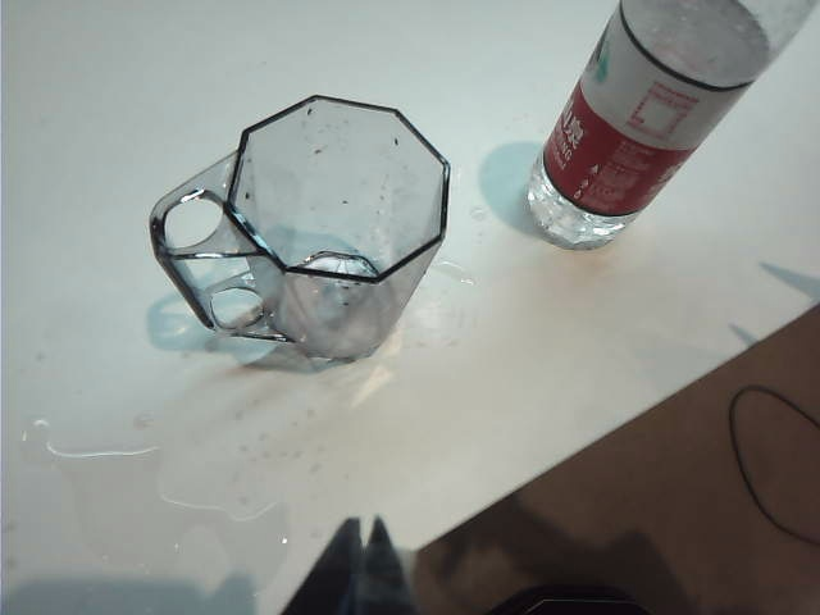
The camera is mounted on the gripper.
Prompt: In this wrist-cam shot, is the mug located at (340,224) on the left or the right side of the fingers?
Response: Left.

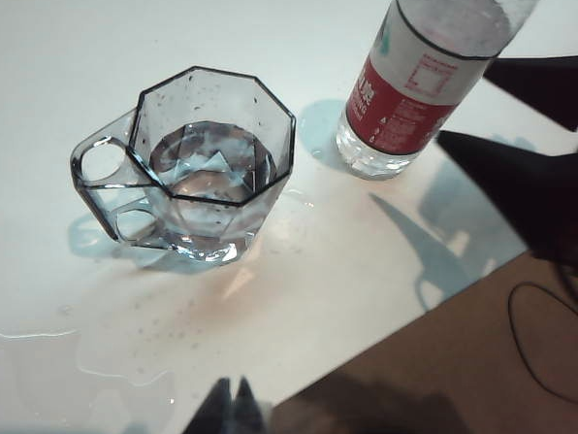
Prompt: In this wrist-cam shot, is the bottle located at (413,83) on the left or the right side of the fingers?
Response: Right.

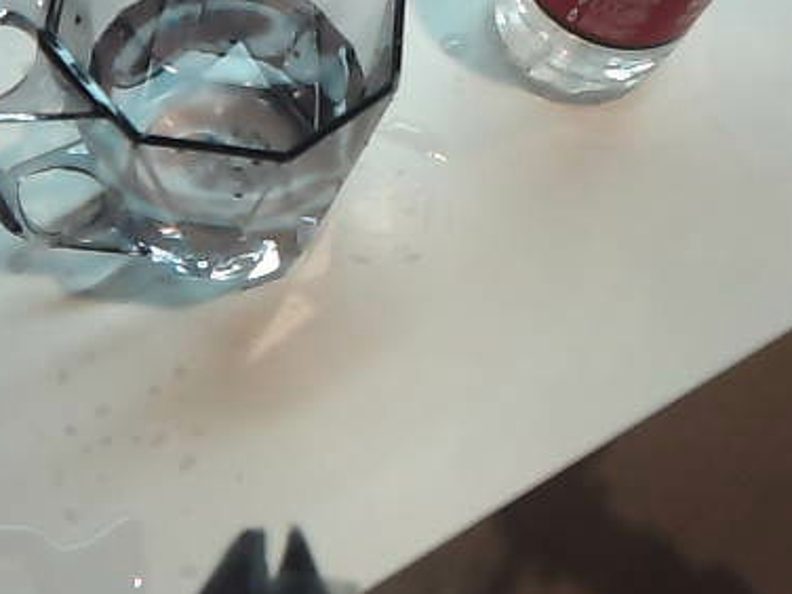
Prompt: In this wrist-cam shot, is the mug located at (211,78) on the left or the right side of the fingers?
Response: Left.

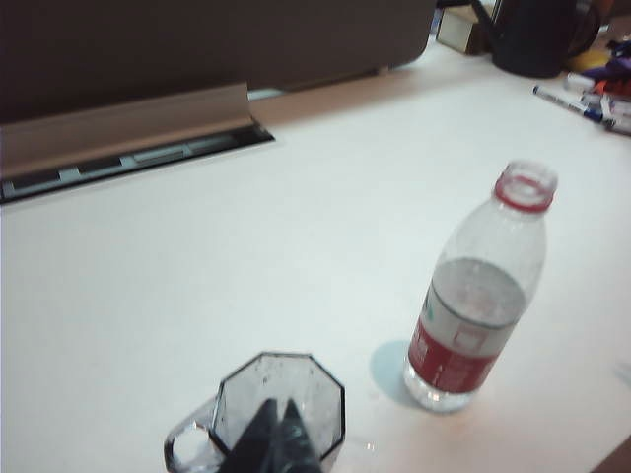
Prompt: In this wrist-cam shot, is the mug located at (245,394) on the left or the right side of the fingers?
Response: Left.

